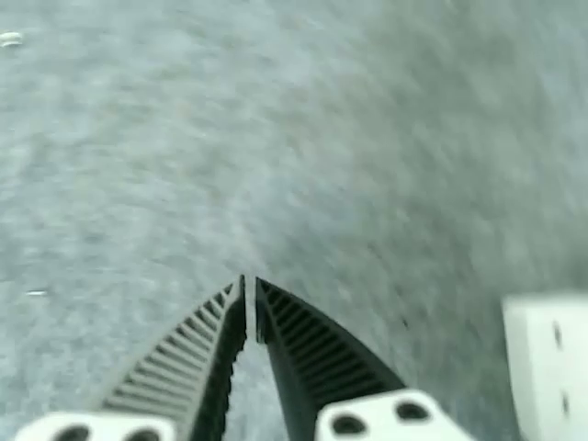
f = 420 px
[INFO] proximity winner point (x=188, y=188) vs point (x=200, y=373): point (x=200, y=373)
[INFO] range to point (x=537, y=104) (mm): 138
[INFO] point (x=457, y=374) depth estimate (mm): 145
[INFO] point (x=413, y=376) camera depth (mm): 146
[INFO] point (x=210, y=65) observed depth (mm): 145
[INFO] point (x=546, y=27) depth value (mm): 137
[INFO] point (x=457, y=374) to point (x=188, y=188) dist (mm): 114
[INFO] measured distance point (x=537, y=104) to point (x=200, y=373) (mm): 133
